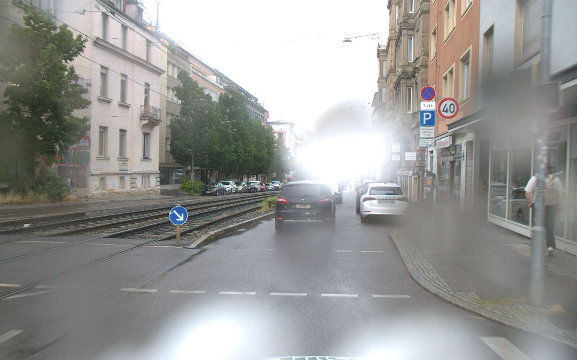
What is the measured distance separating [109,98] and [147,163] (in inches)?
322

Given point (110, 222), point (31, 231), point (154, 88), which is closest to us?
point (31, 231)

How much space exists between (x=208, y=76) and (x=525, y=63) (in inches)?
2749

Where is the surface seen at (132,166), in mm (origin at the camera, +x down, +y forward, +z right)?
(-834, 41140, -13650)

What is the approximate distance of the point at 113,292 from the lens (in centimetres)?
676

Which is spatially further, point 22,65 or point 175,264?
point 22,65

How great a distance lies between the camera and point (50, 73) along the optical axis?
86.3 feet

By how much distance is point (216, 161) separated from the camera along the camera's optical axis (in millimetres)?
62466

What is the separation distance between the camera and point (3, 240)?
11.9 metres

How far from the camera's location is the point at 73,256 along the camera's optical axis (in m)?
9.88

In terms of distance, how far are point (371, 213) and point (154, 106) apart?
3306 centimetres

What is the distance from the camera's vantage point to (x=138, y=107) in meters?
41.9

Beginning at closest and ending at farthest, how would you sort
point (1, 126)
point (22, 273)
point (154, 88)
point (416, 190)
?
point (22, 273) → point (1, 126) → point (416, 190) → point (154, 88)

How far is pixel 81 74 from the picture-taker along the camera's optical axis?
34.8 metres

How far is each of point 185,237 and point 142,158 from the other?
3083cm

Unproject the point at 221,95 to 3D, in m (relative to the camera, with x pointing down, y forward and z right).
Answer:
(-11.16, 69.65, -10.26)

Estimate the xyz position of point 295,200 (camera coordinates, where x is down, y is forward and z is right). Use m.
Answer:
(0.61, 13.43, 0.06)

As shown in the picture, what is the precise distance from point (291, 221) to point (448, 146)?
10.7 metres

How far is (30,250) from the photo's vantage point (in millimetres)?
10307

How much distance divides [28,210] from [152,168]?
64.6 ft

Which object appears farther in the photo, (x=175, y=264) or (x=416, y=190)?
(x=416, y=190)

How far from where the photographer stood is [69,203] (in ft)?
96.7

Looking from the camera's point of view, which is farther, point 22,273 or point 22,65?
point 22,65
